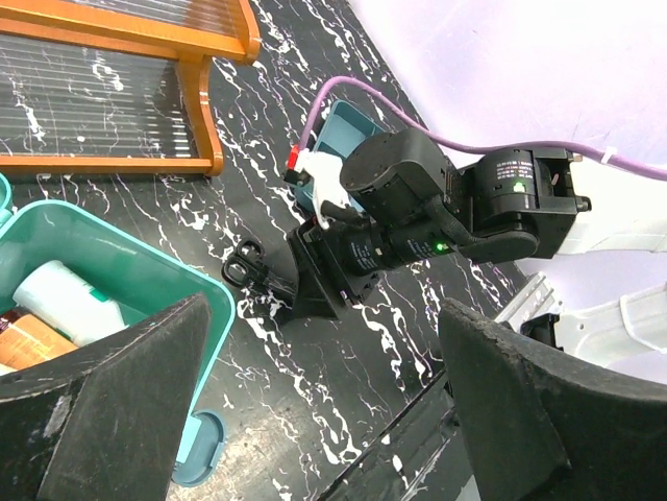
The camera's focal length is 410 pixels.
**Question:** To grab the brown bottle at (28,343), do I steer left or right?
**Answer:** left

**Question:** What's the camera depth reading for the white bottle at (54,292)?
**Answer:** around 318 millimeters

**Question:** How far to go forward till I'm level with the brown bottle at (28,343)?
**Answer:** around 57 millimeters

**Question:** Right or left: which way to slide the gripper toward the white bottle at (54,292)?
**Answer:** left

